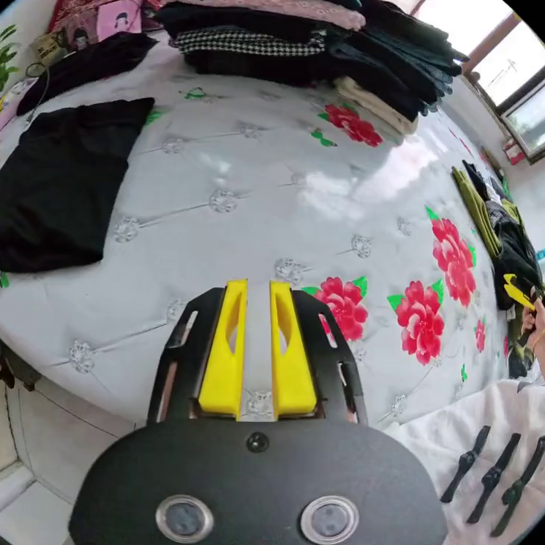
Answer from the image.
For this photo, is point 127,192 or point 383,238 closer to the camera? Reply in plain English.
Point 127,192 is nearer the lens.
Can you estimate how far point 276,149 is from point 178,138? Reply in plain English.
Approximately 16.4 centimeters.
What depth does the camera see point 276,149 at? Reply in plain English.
Roughly 31.8 centimeters.
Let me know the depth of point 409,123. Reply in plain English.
Close to 45.0 centimeters.
